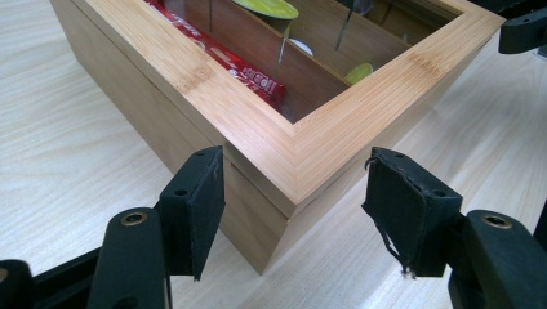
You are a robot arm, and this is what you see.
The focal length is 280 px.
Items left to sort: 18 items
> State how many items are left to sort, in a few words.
18 items
> What's the as-the-crow-flies distance from the spot at pixel (114, 159) to the box at (284, 160)? Give it in cm. Just the number.
13.9
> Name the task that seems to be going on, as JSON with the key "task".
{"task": "gripping the corner of a wooden box"}
> Length of the straight line joining the spot at pixel (523, 178) and the spot at pixel (310, 139)? Give it in cm. Just the number.
23.2
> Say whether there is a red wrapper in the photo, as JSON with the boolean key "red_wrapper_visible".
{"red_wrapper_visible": true}
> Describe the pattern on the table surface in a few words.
pale wood grain
> What's the depth to the spot at pixel (114, 159)? Give it in cm. Just the number.
18.2
> the depth at the box at (284, 160)? Give it in cm. Just the number.
9.5
